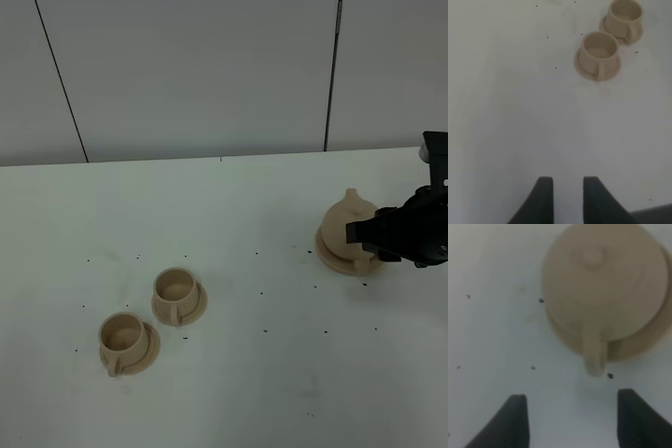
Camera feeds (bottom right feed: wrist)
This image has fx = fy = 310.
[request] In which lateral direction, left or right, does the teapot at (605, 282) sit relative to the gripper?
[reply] right
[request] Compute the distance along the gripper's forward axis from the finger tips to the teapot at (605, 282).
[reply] 10.0 centimetres
